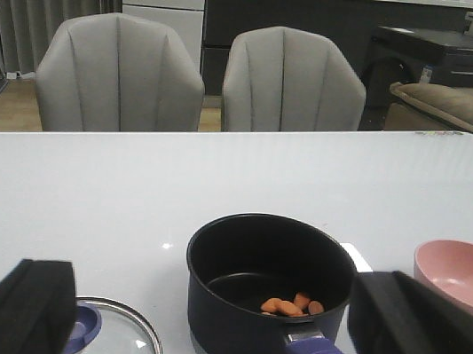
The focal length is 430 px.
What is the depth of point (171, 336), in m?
0.451
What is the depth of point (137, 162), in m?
0.805
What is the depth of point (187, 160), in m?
0.830
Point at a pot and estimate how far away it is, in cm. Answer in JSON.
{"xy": [251, 257], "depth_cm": 52.8}
